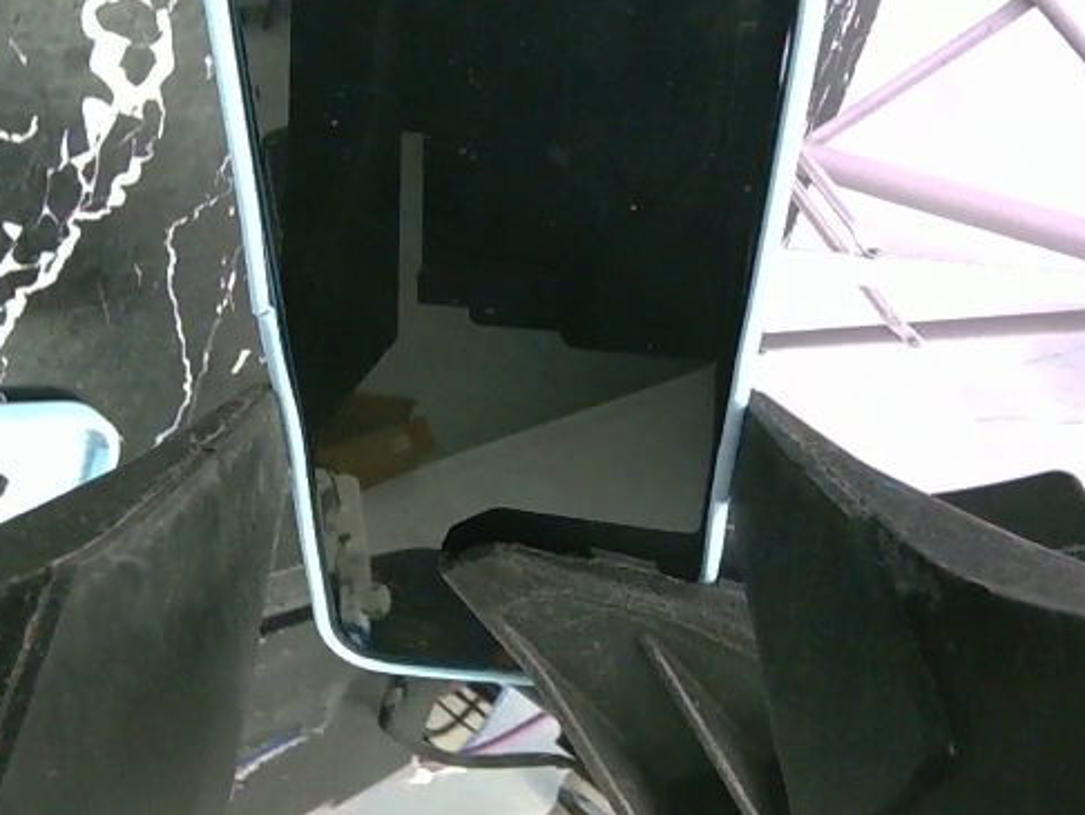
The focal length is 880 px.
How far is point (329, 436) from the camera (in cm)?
14.5
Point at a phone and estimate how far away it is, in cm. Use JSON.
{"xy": [516, 70], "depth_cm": 11.5}
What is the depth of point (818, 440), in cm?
11.7
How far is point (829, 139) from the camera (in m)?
0.49
